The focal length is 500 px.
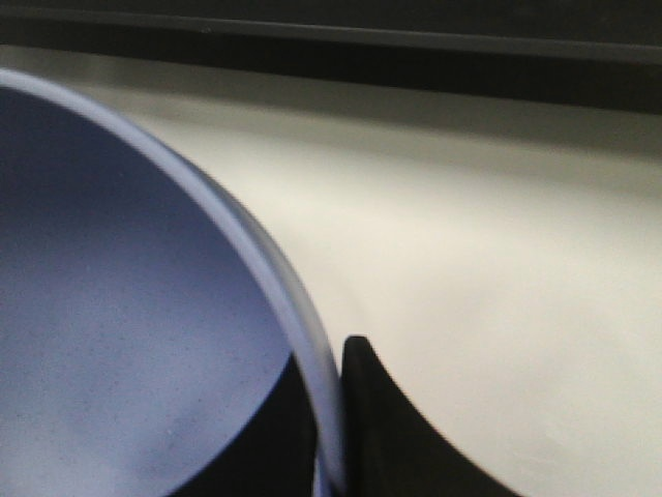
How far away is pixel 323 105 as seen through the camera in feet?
1.14

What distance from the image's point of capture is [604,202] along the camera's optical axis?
297 millimetres

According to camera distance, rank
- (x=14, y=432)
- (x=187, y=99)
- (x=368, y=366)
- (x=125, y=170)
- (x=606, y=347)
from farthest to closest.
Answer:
(x=187, y=99), (x=606, y=347), (x=14, y=432), (x=125, y=170), (x=368, y=366)

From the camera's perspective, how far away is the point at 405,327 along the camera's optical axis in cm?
36.6

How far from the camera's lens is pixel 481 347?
349 mm

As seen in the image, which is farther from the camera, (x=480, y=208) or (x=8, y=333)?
(x=480, y=208)

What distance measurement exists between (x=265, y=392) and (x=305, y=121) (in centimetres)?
24.4

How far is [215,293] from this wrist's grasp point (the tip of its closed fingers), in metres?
0.05

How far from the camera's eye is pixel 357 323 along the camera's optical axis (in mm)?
379

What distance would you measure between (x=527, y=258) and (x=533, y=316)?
3.9cm

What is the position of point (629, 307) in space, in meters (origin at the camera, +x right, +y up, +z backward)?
(0.176, -0.041, -0.306)

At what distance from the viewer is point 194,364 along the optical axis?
0.15 m

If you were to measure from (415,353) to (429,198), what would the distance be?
0.376 ft

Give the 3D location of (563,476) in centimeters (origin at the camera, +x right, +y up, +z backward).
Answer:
(15.5, -16.2, -34.7)

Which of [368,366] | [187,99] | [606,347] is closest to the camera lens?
[368,366]

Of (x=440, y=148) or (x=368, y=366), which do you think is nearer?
(x=368, y=366)

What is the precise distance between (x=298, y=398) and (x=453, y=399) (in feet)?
1.00

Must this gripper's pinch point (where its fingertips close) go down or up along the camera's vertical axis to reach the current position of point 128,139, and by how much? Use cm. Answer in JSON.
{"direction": "up", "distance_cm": 5.4}

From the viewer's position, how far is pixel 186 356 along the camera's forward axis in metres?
0.15

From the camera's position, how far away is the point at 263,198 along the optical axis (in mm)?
385

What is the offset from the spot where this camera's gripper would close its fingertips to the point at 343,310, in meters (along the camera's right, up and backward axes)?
(0.006, -0.023, -0.263)

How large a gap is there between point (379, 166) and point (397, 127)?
0.03 metres

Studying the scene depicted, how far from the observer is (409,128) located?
0.33m

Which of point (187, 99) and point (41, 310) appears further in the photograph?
point (187, 99)

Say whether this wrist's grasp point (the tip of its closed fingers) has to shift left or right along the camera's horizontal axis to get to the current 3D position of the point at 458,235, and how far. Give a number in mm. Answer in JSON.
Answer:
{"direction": "right", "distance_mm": 81}

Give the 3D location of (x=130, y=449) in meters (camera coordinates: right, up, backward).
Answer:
(-0.062, -0.064, -0.154)

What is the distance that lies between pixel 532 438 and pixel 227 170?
0.958 ft
